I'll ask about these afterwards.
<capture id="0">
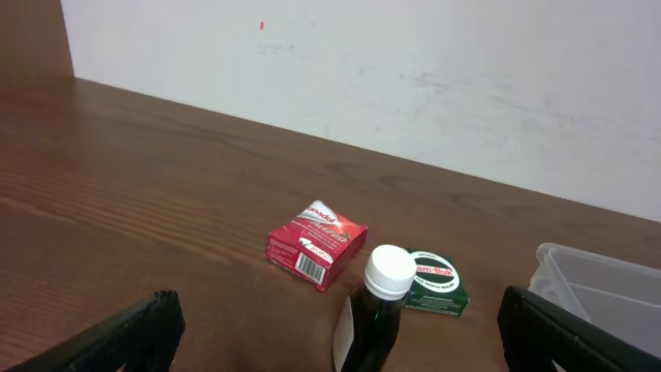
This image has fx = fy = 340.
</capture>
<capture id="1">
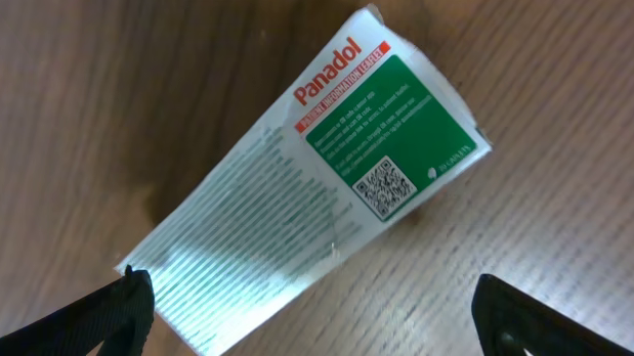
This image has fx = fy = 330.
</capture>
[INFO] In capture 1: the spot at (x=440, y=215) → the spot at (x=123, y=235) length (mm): 134
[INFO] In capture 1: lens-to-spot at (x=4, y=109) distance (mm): 146
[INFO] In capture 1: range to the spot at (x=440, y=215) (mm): 121
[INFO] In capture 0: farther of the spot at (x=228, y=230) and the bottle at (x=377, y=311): spot at (x=228, y=230)
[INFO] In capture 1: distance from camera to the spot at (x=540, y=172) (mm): 113
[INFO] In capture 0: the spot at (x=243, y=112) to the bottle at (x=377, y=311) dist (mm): 504
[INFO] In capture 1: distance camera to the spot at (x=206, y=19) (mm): 125
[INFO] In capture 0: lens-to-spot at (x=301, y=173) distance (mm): 499
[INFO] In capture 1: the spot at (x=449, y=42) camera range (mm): 112
